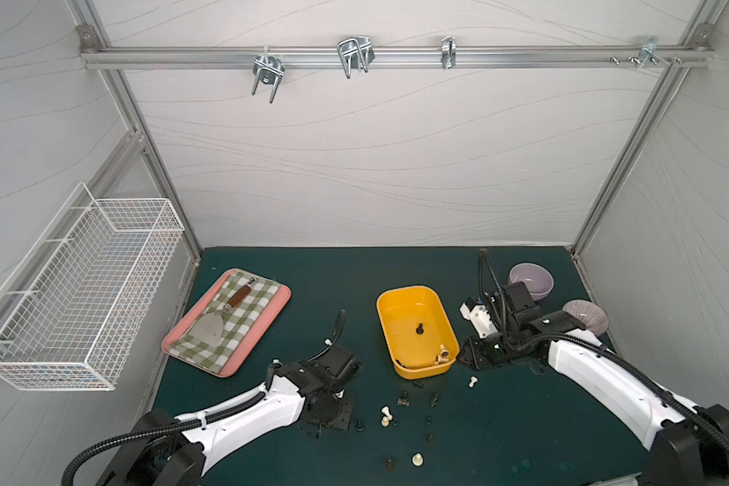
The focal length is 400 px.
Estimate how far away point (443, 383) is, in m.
0.954
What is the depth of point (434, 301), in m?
1.049
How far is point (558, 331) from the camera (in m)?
0.602
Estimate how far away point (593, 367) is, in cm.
53.6
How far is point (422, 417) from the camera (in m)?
0.898
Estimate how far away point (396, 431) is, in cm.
88.8
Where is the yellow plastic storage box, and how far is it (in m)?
(421, 339), 1.042 m
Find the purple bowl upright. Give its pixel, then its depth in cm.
(537, 282), 112.0 cm
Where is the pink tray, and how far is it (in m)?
(280, 300), 1.109 m
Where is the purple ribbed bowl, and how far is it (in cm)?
(593, 318), 104.5 cm
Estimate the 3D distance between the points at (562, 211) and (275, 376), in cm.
97.2
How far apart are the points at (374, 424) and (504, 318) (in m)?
0.393
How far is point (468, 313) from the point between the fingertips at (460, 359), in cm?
11.1
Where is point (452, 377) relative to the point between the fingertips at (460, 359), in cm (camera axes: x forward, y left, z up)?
10.3, -0.3, -6.2
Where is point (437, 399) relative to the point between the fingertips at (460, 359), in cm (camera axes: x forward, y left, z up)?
6.4, 3.9, -10.5
